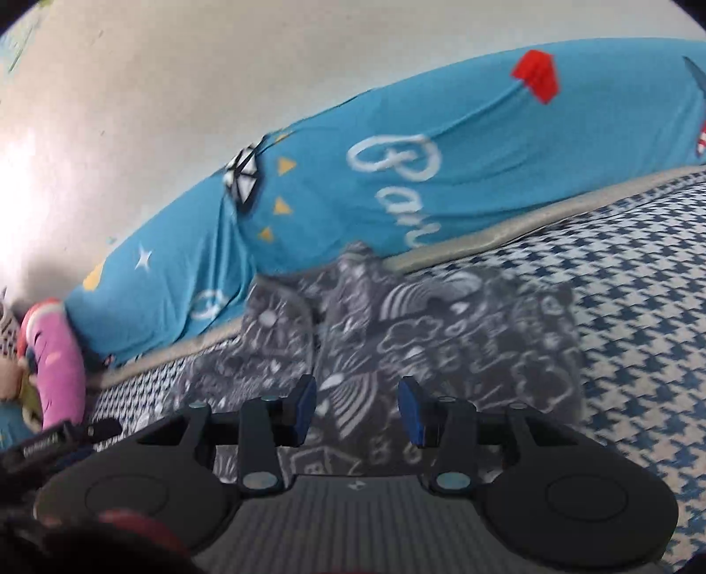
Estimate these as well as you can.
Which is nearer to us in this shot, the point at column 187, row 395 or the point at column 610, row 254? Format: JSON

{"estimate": "point at column 610, row 254"}

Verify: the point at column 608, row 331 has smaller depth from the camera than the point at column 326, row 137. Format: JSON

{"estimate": true}

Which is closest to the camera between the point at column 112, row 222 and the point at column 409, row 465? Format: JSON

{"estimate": "point at column 409, row 465"}

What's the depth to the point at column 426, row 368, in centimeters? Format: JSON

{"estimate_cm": 20.8}

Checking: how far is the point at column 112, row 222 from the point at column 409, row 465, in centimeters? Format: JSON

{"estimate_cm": 60.1}

